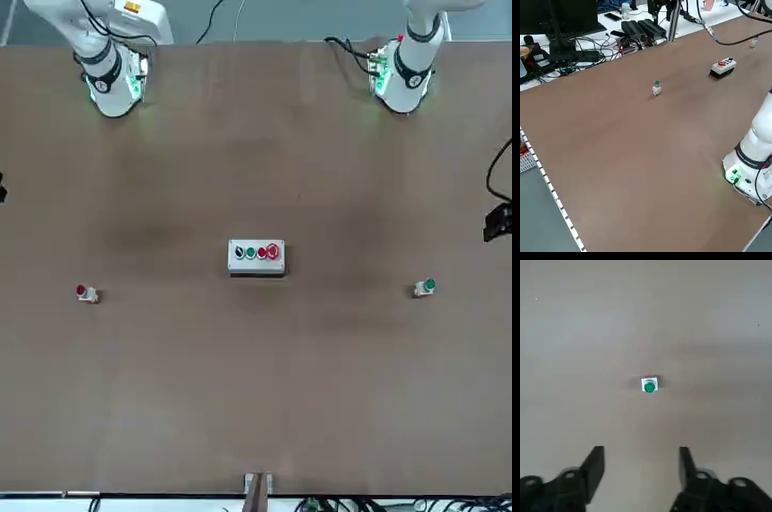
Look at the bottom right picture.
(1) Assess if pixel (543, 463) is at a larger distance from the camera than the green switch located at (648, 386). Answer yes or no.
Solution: yes
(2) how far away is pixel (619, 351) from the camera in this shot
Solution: Close to 50.5 centimetres.
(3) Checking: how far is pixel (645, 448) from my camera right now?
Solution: I'd estimate 56.5 centimetres.
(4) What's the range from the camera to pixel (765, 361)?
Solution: I'd estimate 50.3 centimetres.
